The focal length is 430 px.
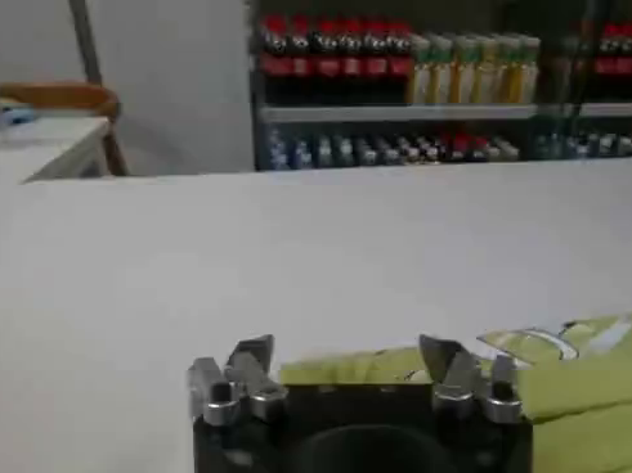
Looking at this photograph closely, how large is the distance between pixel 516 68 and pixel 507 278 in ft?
3.979

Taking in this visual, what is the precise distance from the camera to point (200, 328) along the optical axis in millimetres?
322

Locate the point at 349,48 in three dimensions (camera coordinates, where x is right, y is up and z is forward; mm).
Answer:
(99, 555, 1253)

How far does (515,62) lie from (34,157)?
1.334 m

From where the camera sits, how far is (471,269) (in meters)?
0.396

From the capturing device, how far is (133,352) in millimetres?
299

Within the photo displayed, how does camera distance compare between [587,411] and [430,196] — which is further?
[430,196]

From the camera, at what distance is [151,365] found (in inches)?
11.34

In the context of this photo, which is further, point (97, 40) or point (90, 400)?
point (97, 40)

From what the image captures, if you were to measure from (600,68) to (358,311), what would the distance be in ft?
4.916

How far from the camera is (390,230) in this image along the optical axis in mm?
464

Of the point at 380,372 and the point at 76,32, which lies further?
the point at 76,32

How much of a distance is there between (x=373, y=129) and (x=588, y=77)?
2.268ft

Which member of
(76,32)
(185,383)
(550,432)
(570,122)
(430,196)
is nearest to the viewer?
(550,432)

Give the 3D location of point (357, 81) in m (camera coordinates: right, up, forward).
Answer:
(0.128, 0.478, 1.314)

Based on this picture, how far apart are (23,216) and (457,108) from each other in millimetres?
1213

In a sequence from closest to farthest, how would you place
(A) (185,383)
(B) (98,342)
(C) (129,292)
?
(A) (185,383) < (B) (98,342) < (C) (129,292)

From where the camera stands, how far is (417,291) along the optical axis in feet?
1.196

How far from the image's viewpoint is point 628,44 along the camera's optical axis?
4.450ft

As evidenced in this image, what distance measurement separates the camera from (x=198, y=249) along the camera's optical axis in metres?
0.427

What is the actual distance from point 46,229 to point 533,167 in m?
0.665

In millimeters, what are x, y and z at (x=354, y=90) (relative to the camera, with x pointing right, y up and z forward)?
(121, 456, 1331)

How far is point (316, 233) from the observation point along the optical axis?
45.7 centimetres
